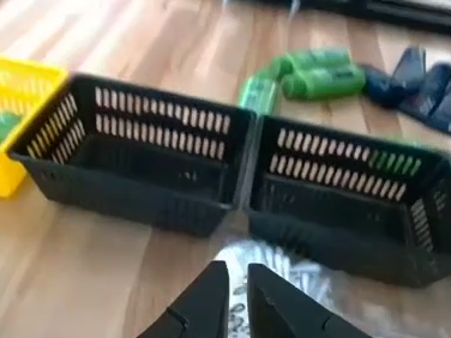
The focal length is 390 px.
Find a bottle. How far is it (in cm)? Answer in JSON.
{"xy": [317, 84], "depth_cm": 39.7}
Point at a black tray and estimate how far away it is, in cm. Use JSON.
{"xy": [128, 150], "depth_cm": 33.2}
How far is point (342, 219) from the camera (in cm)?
30.1
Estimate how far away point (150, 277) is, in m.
0.252
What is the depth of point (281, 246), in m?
0.254
